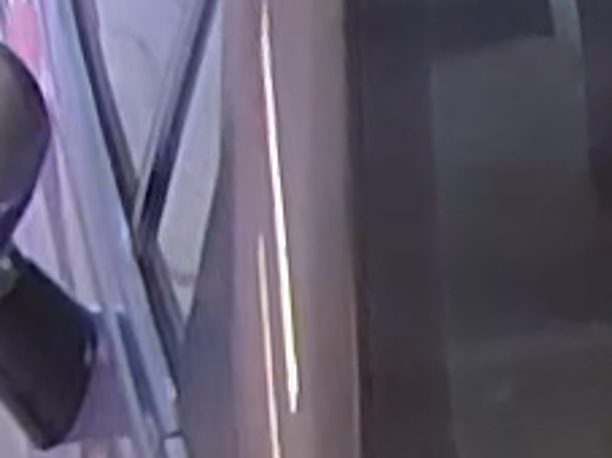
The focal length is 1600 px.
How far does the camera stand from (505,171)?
85.55 inches

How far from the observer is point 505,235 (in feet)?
7.363

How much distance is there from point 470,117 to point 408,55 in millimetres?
144

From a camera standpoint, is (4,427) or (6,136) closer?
(6,136)

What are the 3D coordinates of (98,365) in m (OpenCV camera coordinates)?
(-0.121, 0.080, 0.941)

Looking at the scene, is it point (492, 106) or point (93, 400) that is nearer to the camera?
point (93, 400)

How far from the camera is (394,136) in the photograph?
2.183 m

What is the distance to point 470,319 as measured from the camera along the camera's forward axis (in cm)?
231.0

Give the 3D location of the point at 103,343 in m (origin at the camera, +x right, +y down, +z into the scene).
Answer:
(-0.119, 0.068, 0.949)

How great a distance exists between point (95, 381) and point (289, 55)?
0.796 feet

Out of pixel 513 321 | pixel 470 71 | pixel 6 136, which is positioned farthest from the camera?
pixel 513 321

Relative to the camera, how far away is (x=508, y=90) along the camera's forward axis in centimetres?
206.5

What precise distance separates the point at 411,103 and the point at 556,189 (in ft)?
0.750

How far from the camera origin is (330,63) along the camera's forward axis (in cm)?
100.7

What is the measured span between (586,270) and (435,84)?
354mm

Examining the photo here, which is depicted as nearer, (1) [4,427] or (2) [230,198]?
(2) [230,198]

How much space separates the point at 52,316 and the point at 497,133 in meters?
1.273

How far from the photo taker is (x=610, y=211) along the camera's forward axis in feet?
6.974

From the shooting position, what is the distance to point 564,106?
1.999 m

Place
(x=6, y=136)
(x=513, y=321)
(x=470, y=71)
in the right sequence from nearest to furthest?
(x=6, y=136) < (x=470, y=71) < (x=513, y=321)

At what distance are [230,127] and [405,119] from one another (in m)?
1.230

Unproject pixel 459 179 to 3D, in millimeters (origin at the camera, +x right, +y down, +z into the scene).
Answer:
(214, -69, 2215)

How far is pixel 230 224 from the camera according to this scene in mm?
951
